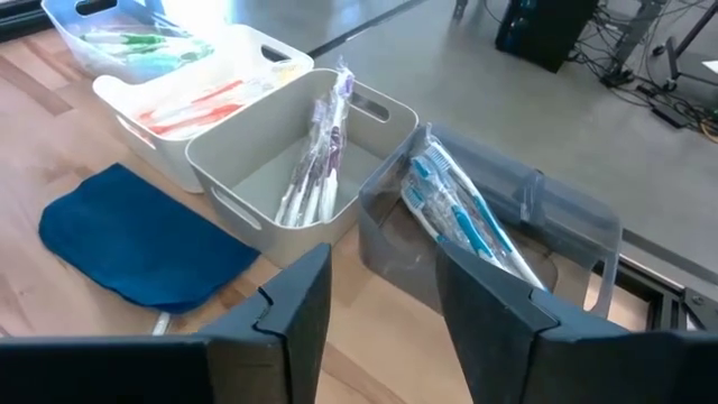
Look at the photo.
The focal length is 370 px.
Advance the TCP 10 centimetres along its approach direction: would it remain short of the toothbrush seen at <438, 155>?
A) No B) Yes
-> B
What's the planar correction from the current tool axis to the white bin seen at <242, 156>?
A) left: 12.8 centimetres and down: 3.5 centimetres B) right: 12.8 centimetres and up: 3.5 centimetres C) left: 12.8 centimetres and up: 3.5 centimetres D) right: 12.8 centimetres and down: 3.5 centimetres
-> A
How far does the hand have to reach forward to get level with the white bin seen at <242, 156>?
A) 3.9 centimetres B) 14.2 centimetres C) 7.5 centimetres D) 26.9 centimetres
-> D
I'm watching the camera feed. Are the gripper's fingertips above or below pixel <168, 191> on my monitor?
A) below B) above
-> A
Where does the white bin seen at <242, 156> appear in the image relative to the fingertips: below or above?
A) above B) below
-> A
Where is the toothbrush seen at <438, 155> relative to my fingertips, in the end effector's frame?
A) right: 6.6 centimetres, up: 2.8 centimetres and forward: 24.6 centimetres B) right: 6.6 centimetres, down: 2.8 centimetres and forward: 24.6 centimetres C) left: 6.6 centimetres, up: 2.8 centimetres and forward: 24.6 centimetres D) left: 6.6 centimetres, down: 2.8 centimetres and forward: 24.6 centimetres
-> B
